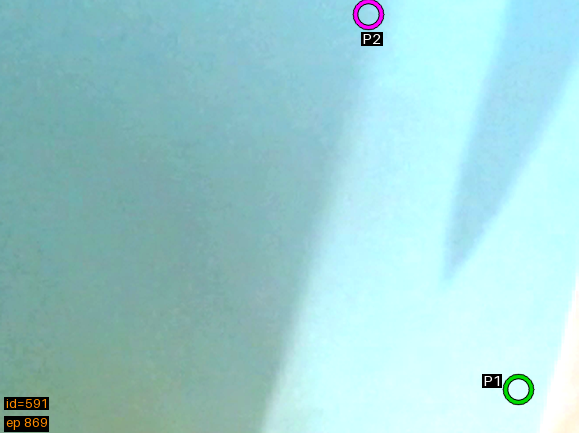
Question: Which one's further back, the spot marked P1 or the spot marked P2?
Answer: The spot marked P1 is more distant.

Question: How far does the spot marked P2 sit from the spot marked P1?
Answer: Roughly 7.4 cm in a straight line.

